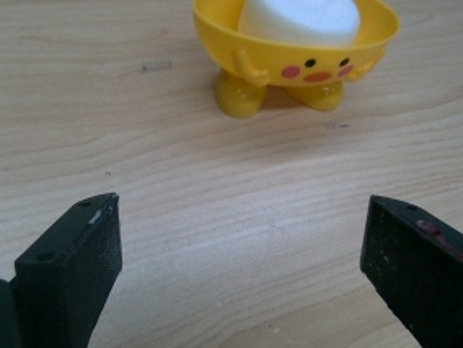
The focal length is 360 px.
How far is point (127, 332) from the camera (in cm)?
14.3
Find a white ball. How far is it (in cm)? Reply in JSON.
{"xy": [302, 22], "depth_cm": 17.8}
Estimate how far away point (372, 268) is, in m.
0.095
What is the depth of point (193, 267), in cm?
16.3
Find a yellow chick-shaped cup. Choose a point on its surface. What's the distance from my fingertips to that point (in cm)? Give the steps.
Where the fingertips would meet: pixel (237, 219), depth ~ 11.4 cm
Yellow chick-shaped cup: pixel (297, 49), depth ~ 17.5 cm
Forward = object depth - fingertip depth = 17.5 - 11.4 = 6.1 cm
Right of the fingertips ~ 3.5 cm
Down from the fingertips ~ -8.0 cm
Distance = sqrt(forward**2 + right**2 + down**2) = sqrt(6.1**2 + 3.5**2 + (-8.0)**2) = 10.7 cm
